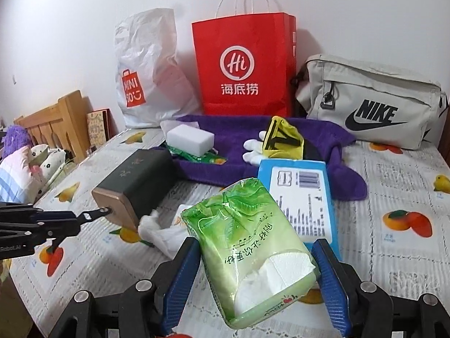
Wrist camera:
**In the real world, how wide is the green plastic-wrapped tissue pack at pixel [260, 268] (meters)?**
0.049 meters.

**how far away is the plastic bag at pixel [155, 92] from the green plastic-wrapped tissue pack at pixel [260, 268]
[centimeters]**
53.4 centimeters.

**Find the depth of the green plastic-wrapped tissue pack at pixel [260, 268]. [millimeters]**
98 millimeters.

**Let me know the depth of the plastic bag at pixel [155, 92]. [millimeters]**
484 millimeters.

